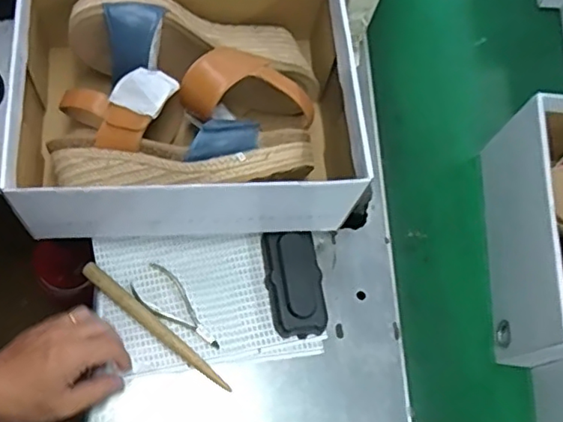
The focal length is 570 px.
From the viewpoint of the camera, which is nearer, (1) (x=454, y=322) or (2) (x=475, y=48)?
(1) (x=454, y=322)

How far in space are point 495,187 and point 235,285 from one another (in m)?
0.283

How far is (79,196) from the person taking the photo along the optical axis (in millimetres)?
450

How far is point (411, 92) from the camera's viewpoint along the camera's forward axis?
0.717 metres

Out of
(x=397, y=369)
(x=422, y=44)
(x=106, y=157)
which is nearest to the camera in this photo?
(x=106, y=157)

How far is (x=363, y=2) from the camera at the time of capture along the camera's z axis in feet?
2.120

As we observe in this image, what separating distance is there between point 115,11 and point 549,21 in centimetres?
55.1

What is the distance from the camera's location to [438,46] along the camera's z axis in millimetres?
746

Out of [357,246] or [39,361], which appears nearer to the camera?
[39,361]

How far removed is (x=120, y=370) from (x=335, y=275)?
233 mm

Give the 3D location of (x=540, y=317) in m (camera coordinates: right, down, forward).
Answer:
(0.212, 0.090, 0.516)

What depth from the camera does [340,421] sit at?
523 millimetres

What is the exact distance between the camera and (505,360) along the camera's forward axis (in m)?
0.581

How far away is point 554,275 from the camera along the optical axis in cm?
52.0

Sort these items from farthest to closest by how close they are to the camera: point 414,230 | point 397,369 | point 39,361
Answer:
point 414,230, point 397,369, point 39,361

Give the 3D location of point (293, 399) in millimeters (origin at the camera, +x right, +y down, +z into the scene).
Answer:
(10, 174, 524)

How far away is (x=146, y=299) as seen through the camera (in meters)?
0.532

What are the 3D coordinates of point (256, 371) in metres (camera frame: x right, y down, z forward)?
(-0.024, 0.150, 0.527)

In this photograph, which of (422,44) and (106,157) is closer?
(106,157)

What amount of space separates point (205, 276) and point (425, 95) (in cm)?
35.4

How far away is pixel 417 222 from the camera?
63.6cm

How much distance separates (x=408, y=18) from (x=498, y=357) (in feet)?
1.358

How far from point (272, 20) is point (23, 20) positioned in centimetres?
25.5
